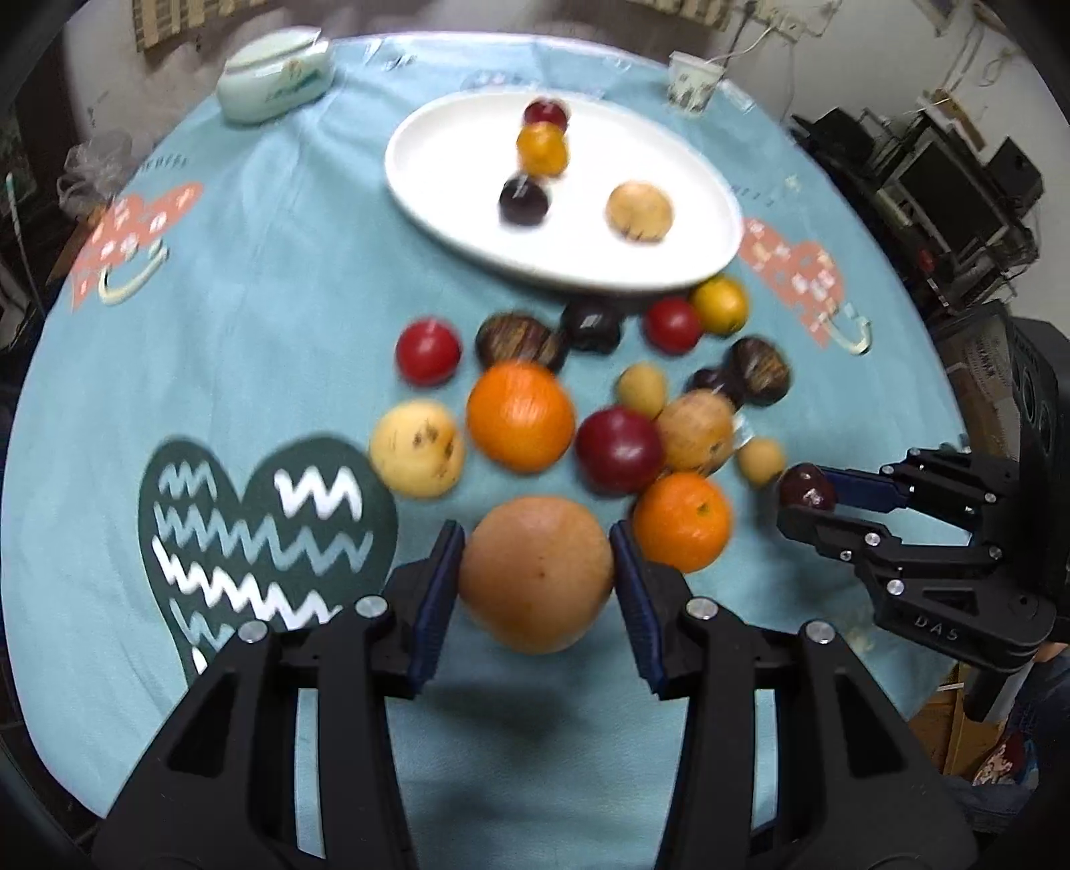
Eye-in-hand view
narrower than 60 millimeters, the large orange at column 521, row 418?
yes
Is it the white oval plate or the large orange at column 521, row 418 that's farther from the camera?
the white oval plate
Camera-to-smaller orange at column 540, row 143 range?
236 millimeters
